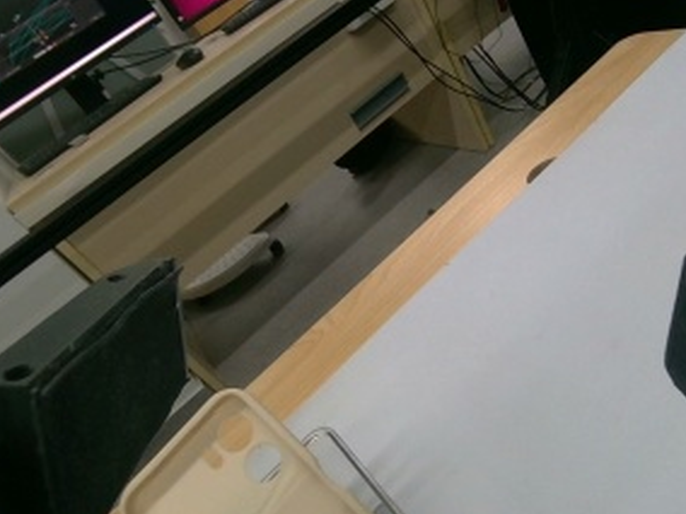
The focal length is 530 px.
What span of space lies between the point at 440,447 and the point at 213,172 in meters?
1.185

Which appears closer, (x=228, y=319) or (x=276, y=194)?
(x=276, y=194)

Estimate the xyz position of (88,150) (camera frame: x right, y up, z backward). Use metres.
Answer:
(-0.593, 0.249, -1.243)

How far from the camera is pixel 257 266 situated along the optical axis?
6.619ft

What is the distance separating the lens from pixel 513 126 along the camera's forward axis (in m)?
1.753

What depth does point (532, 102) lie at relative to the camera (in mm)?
1741

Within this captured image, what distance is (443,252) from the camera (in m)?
0.478

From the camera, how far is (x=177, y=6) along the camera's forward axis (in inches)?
61.44

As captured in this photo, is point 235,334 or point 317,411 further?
point 235,334

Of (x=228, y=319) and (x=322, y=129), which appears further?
(x=228, y=319)

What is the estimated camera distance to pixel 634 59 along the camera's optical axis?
54.5 cm

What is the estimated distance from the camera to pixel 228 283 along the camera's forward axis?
204.2cm

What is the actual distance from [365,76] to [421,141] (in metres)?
0.609

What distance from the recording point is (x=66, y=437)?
64 mm

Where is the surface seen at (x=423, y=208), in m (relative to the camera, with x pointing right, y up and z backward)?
(0.268, 0.160, -1.714)

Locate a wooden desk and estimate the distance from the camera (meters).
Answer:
(266, 138), 1.415 meters

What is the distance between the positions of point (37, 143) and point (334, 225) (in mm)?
1047

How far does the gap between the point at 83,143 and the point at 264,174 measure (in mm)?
446
